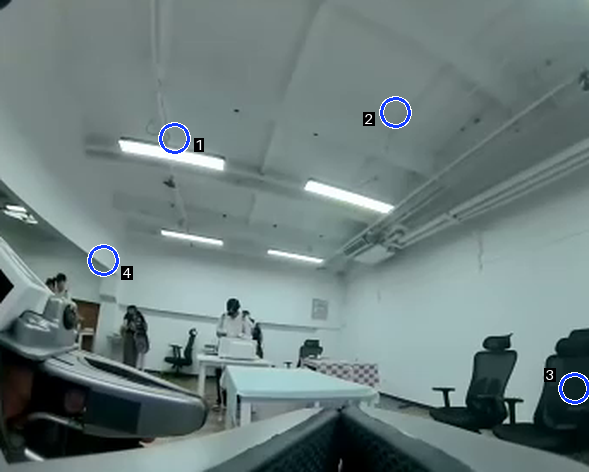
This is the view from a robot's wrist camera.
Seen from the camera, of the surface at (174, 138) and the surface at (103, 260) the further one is the surface at (103, 260).
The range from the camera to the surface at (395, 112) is 9.5 feet.
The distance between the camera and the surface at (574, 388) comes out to 2.9 feet.
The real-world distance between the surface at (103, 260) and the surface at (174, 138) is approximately 9.2 feet.
